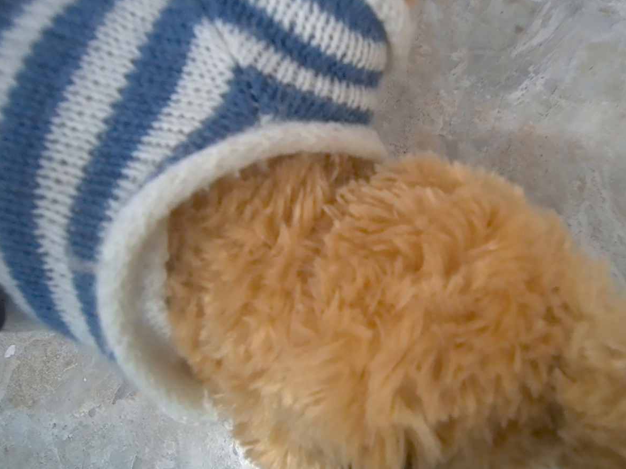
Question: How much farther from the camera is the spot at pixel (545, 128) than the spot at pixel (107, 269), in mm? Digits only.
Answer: 70

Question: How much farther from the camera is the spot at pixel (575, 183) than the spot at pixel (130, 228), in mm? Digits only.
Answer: 64

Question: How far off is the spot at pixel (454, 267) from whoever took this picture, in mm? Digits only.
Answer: 70

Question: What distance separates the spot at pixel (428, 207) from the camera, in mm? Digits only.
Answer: 76

